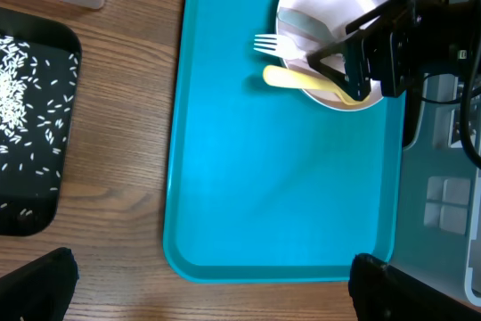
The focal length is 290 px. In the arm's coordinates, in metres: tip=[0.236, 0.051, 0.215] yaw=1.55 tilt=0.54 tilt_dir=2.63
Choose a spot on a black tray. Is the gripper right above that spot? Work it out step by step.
Black tray: pixel (20, 188)
Spot straight below the gripper: (156, 194)
Gap right in the picture ~ -0.128 m
Gap up in the picture ~ 0.008 m
Picture right, in the arm's axes = (cos(yaw), sin(yaw)) = (cos(1.55), sin(1.55)) = (0.021, 1.000)
Picture up, in the arm's axes = (-sin(yaw), cos(yaw)) = (-1.000, 0.021)
Move = gap right * picture right + gap up * picture up = -0.128 * (0.021, 1.000) + 0.008 * (-1.000, 0.021) = (-0.011, -0.128) m
Target = tip + move = (0.236, 0.051) + (-0.011, -0.128) = (0.225, -0.077) m
Length of the move = sqrt((-0.011)**2 + (-0.128)**2) = 0.128 m
Lined up (within 0.02 m)? 0.128 >= 0.02, so no
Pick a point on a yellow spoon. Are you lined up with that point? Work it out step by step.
Yellow spoon: pixel (281, 77)
Spot straight below the gripper: (156, 194)
Gap right in the picture ~ 0.130 m
Gap up in the picture ~ 0.129 m
Picture right, in the arm's axes = (cos(yaw), sin(yaw)) = (cos(1.55), sin(1.55)) = (0.021, 1.000)
Picture up, in the arm's axes = (-sin(yaw), cos(yaw)) = (-1.000, 0.021)
Move = gap right * picture right + gap up * picture up = 0.130 * (0.021, 1.000) + 0.129 * (-1.000, 0.021) = (-0.126, 0.133) m
Target = tip + move = (0.236, 0.051) + (-0.126, 0.133) = (0.110, 0.184) m
Length of the move = sqrt((-0.126)**2 + 0.133**2) = 0.183 m
Lined up (within 0.02 m)? 0.183 >= 0.02, so no
